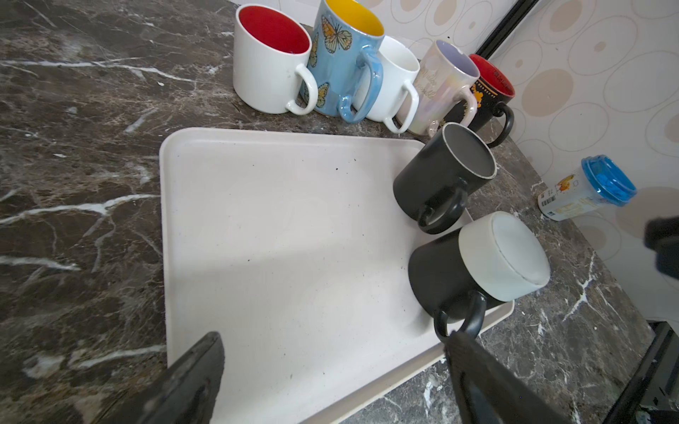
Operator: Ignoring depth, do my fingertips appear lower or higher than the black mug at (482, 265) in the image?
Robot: lower
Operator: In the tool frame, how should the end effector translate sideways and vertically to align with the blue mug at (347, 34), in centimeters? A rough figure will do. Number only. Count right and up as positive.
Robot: 2, 14
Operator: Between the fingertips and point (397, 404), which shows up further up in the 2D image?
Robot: the fingertips
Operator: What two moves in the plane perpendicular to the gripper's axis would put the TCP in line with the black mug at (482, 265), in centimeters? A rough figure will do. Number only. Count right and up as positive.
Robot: 13, -4
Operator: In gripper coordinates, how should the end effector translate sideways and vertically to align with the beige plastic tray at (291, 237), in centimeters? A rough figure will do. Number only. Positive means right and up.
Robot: -4, -4
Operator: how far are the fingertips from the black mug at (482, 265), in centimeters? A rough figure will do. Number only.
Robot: 17
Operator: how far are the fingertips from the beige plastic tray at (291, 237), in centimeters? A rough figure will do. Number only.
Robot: 16
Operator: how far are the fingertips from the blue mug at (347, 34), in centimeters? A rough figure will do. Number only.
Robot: 30
